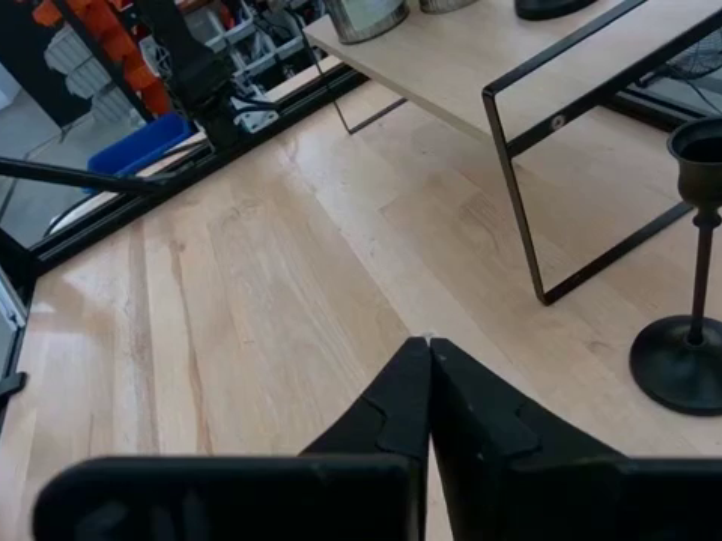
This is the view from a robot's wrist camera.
how far is the spot at (346, 310) from the spot at (501, 149) in real life
Answer in centimetres. Roughly is fine. Leave out the unit. -> 22
how far is the spot at (309, 161) from the spot at (164, 50) in real life
Answer in centimetres. Roughly is fine. Leave out the unit. -> 23
how far is the spot at (638, 35) from the spot at (208, 302) in real life
Answer in centimetres. Roughly is fine. Leave out the unit. -> 46
Is it more than 41 centimeters from the camera to the spot at (309, 161)? Answer yes or no. -> yes
Which is the more distant of the spot at (164, 50) and the spot at (346, 310)? -> spot at (164, 50)
Measured from the camera, is the spot at (638, 35) farther than the spot at (208, 302)? Answer yes or no. -> no
Give the depth of the spot at (501, 149) relative to the camera. Answer in centimetres. Roughly is fine. Leave out the unit. -> 28
What's the camera depth reading for the spot at (658, 59)? Answer in centimetres. Roughly is fine. Leave out the unit. -> 29
